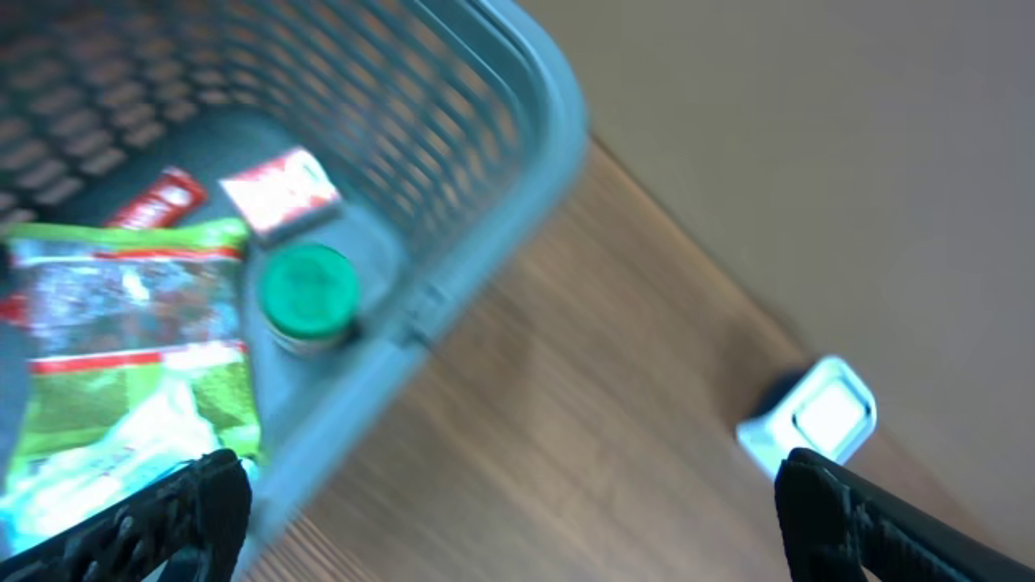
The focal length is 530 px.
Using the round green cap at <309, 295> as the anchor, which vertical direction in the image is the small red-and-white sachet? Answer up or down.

up

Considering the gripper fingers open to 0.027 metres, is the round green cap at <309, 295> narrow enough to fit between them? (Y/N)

N

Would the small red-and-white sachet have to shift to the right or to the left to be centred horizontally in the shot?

right

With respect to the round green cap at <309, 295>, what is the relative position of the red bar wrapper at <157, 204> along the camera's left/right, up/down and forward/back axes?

left: 0.138 metres; up: 0.070 metres; forward: 0.046 metres

